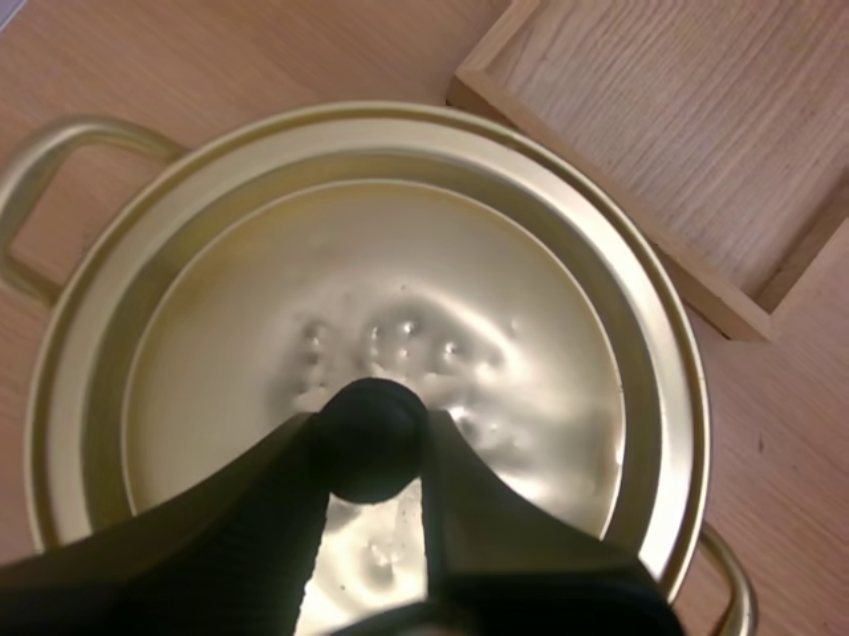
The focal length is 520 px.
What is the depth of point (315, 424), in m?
0.12
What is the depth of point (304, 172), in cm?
13.4
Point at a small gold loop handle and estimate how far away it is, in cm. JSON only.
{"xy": [43, 153], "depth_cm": 11.1}
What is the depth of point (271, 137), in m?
0.13
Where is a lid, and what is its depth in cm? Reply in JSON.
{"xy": [337, 244], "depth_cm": 14.0}
